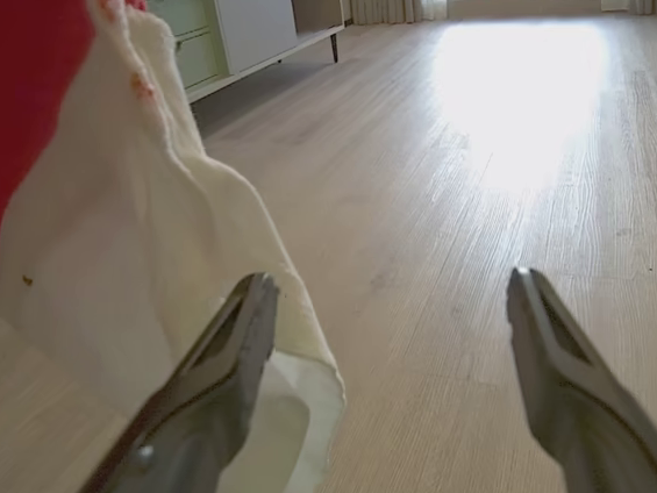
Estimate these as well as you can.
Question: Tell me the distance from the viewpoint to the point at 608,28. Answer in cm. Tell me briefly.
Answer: Measured from the camera, the point at 608,28 is 263.4 cm away.

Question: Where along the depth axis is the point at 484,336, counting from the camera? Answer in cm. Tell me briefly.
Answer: The depth of the point at 484,336 is 87.9 cm.

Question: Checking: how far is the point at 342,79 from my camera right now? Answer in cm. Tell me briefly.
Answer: In this image, the depth of the point at 342,79 is roughly 234.3 cm.

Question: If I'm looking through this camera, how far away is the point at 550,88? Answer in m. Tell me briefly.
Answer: The range from the camera to the point at 550,88 is 1.909 m.

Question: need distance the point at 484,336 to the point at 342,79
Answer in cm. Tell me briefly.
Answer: The straight-line distance between the point at 484,336 and the point at 342,79 is 169.0 cm.

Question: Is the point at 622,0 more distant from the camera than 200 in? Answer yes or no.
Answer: No.

